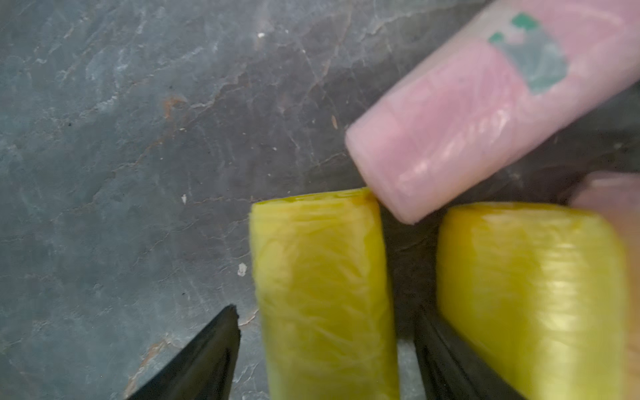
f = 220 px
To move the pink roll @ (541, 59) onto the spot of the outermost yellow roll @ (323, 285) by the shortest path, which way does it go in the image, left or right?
left
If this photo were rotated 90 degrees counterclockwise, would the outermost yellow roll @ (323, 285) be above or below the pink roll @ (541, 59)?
below
